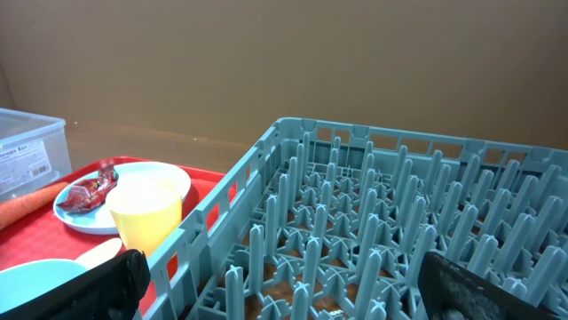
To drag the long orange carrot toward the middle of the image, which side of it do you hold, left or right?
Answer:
Right
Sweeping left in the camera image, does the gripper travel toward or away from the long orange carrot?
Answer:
Toward
